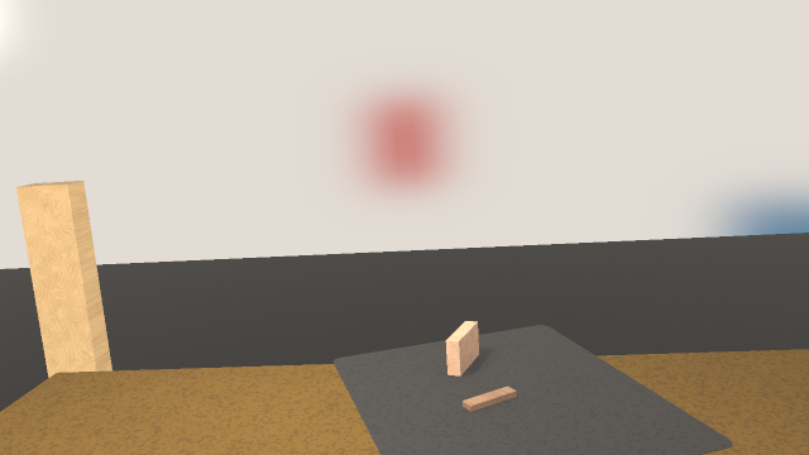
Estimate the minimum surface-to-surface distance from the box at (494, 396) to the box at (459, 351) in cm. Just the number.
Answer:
8.2
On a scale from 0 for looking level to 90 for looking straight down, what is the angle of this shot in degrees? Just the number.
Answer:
11
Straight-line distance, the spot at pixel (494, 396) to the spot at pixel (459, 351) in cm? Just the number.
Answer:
10.2
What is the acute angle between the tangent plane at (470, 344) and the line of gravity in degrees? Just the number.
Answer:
0
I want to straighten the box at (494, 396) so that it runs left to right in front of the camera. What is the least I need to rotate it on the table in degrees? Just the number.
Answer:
30
